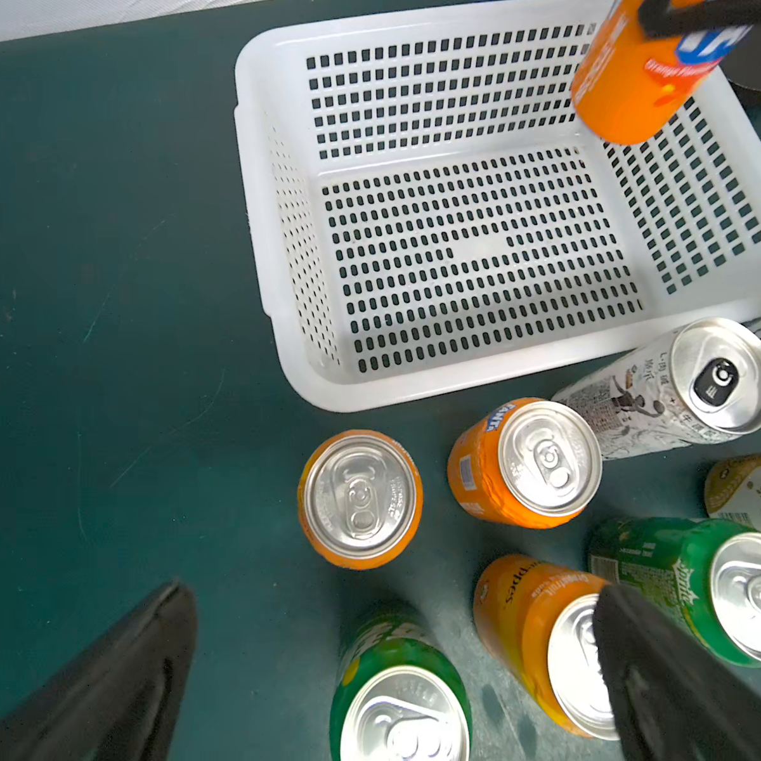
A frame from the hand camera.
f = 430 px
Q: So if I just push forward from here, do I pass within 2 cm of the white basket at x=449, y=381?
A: No
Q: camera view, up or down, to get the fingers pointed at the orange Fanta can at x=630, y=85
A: up
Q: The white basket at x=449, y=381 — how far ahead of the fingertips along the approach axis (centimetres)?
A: 14
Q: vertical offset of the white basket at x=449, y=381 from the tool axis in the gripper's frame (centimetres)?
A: down 2
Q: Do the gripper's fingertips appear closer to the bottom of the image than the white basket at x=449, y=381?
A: Yes
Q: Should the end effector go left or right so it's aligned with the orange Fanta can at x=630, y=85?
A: right
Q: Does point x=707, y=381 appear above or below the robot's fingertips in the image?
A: Above
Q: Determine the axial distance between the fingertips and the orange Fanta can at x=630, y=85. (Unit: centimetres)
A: 21
